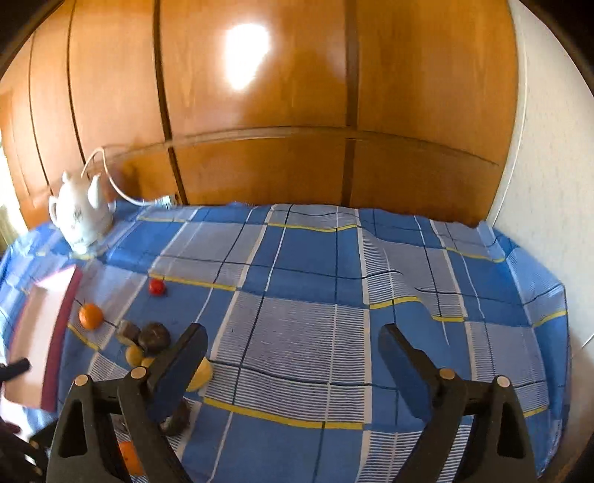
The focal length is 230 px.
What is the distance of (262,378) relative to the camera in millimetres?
212

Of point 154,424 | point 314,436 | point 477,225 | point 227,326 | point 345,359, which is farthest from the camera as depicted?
point 477,225

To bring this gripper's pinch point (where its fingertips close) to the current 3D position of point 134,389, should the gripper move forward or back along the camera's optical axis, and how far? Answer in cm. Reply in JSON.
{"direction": "back", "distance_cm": 7.5}

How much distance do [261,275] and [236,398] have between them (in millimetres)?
173

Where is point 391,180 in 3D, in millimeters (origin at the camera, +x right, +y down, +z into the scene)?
(201, -161, 412)

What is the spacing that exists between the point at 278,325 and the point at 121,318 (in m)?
0.24

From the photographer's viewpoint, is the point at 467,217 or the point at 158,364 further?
the point at 467,217

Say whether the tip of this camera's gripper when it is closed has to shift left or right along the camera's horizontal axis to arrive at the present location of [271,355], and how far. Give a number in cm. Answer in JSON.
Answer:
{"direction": "left", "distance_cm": 2.3}

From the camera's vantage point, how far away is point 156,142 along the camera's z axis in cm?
40.5

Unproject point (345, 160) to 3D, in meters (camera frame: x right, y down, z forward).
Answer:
(0.102, -0.192, 0.403)

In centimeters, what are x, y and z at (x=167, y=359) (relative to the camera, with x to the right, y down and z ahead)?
(-4.8, 3.8, 7.2)

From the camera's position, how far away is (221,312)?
0.904 ft

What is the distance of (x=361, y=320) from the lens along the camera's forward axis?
26.4 cm

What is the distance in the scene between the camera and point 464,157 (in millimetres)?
338

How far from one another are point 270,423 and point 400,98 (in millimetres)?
505

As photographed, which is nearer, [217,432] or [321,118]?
[217,432]

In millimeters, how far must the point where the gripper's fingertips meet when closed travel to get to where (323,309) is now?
156

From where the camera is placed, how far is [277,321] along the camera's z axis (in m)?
0.27

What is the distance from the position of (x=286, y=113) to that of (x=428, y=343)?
419mm

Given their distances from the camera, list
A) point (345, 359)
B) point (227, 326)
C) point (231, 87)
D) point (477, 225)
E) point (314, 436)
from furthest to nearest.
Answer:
point (477, 225) → point (231, 87) → point (227, 326) → point (345, 359) → point (314, 436)

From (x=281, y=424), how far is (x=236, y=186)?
446mm

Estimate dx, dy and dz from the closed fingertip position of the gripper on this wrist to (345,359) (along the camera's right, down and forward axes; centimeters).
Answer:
(5.7, 7.2, 9.7)

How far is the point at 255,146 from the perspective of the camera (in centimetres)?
40.5

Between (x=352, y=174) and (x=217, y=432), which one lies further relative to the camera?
(x=352, y=174)

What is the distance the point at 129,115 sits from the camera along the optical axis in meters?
0.35

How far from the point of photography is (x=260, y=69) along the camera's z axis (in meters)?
0.30

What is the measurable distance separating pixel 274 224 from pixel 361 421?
33.8 cm
